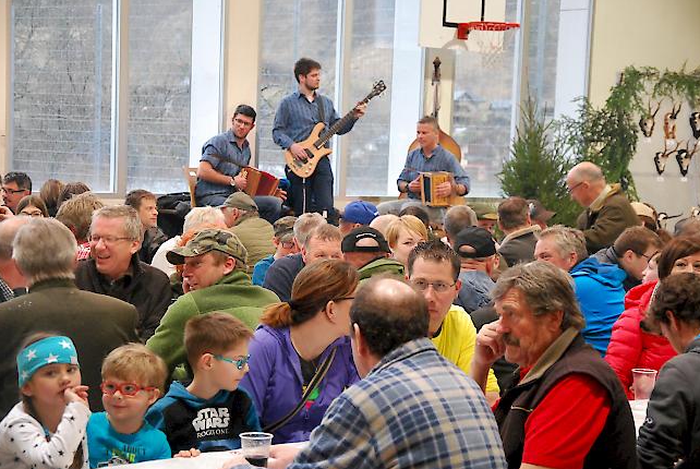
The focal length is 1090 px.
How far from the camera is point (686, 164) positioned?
16.0m

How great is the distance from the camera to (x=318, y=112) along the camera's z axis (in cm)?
1102

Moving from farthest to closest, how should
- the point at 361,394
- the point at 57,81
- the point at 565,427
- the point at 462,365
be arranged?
1. the point at 57,81
2. the point at 462,365
3. the point at 565,427
4. the point at 361,394

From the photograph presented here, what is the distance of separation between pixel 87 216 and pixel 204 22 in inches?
271

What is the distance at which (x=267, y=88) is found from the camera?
41.6 feet

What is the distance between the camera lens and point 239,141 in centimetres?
1053

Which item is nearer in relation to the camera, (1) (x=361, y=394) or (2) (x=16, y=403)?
(1) (x=361, y=394)

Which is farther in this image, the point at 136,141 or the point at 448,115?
the point at 448,115

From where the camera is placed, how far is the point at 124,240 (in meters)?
4.76

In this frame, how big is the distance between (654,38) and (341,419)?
14.4 meters

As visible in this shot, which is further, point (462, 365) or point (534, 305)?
point (462, 365)

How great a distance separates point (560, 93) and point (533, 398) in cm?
1320

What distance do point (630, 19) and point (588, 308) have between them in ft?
36.5

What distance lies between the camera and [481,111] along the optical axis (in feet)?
49.5

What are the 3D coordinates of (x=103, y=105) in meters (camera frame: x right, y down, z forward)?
(-2.62, -1.37, 11.54)

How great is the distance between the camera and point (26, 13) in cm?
1087

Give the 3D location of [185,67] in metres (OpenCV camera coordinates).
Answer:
(-1.82, -1.86, 12.09)

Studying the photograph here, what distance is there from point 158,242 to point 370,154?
7029mm

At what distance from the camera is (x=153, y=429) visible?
341cm

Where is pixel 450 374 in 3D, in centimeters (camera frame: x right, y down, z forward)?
(24, 33, 259)

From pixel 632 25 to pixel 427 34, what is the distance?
154 inches

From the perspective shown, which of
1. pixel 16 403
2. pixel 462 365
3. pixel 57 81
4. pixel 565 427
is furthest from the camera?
pixel 57 81

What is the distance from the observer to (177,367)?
417 cm
